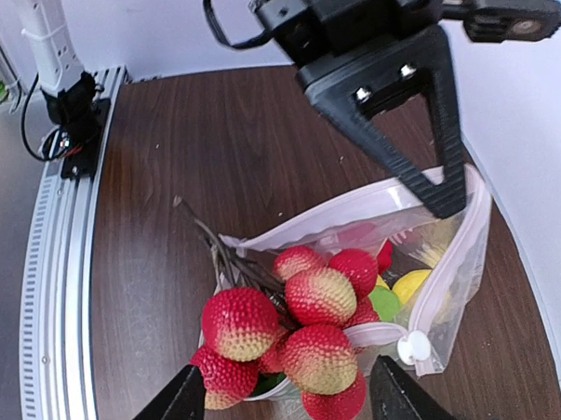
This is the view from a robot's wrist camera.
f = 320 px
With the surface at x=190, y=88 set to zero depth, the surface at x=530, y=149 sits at -15.5 centimetres.
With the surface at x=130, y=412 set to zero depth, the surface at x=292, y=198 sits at 17.0 centimetres.
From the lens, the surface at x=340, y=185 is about 49.5 centimetres away.
